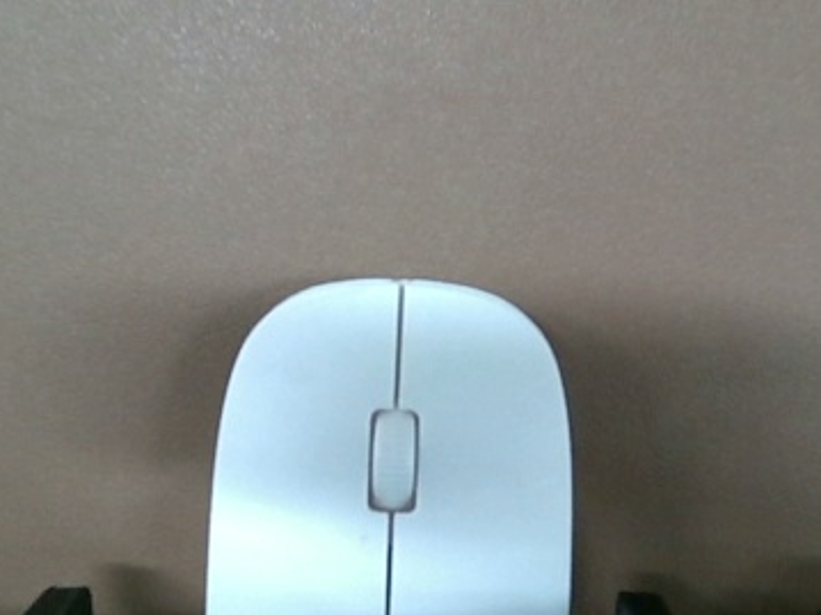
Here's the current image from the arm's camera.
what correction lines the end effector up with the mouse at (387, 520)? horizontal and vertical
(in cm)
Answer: 0.6 right and 2.5 up
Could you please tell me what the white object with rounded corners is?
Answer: A computer mouse
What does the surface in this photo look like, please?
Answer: It is a plain, brownish surface with a slight sheen near the top.
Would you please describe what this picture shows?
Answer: A white computer mouse with a scroll wheel lies on a plain brown surface, with the dark tips of what look like gripper fingers at the bottom corners.
